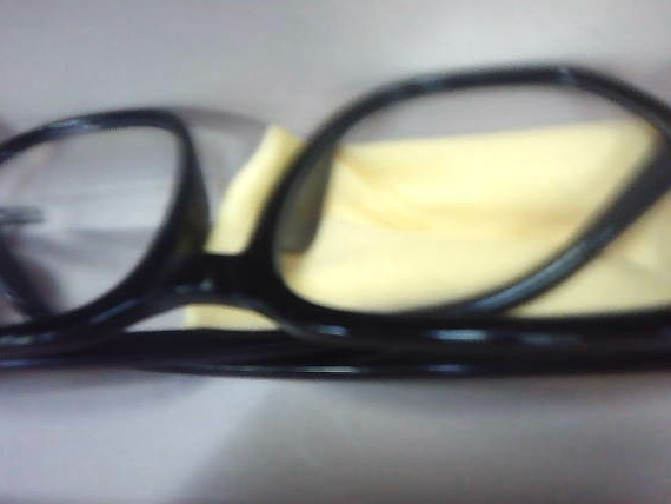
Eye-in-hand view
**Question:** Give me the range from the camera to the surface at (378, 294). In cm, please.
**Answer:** 11.7 centimetres

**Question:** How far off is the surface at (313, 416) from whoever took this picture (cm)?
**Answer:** 12.3 centimetres

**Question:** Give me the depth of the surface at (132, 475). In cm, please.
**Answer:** 14.5 centimetres

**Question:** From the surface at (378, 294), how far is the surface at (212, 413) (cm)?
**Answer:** 5.3 centimetres

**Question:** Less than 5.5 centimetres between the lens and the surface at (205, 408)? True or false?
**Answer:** false

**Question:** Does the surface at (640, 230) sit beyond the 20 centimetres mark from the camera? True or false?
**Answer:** false

